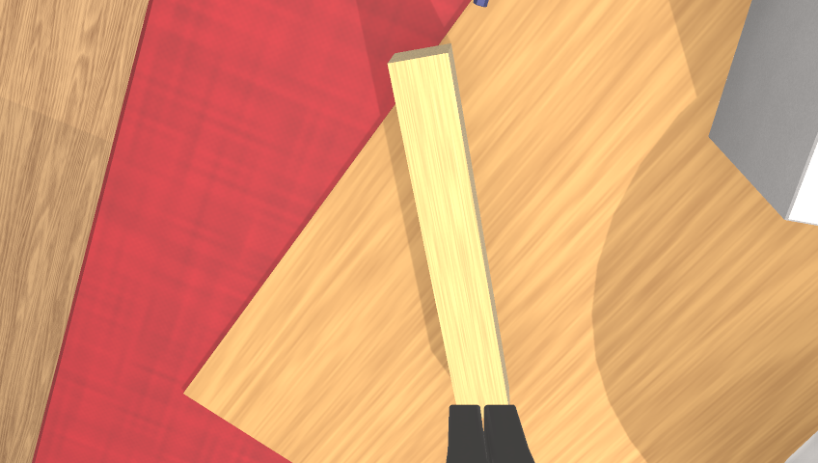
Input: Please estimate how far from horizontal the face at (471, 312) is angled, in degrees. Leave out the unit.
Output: 0
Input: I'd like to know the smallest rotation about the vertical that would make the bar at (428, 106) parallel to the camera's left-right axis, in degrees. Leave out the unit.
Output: 79
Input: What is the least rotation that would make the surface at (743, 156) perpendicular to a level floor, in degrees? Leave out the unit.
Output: 0
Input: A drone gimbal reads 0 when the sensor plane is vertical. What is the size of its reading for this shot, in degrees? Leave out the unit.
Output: 66
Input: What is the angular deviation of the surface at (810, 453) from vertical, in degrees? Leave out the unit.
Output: 23
